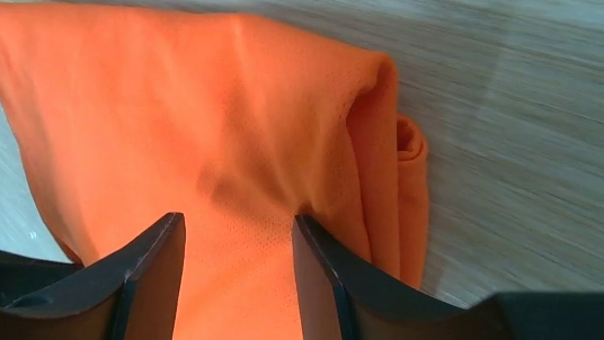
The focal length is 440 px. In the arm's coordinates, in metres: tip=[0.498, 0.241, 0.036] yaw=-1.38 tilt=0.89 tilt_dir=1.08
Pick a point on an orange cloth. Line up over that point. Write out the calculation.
Orange cloth: at (241, 123)
Going straight down, the gripper lands at: (255, 212)
Offset right in the image ≈ -0.004 m
Offset up in the image ≈ 0.032 m
Image right, in the arm's axes = (cos(yaw), sin(yaw)) = (cos(-1.38), sin(-1.38)) = (0.190, -0.982)
Image up, in the arm's axes = (-sin(yaw), cos(yaw)) = (0.982, 0.190)
Move = offset right × image right + offset up × image up = -0.004 × (0.190, -0.982) + 0.032 × (0.982, 0.190) = (0.031, 0.010) m
Target = tip + move = (0.498, 0.241) + (0.031, 0.010) = (0.529, 0.251) m
Distance to move = √(0.031² + 0.010²) = 0.033 m
Already lined up (within 0.02 m)? 0.033 ≥ 0.02, so no
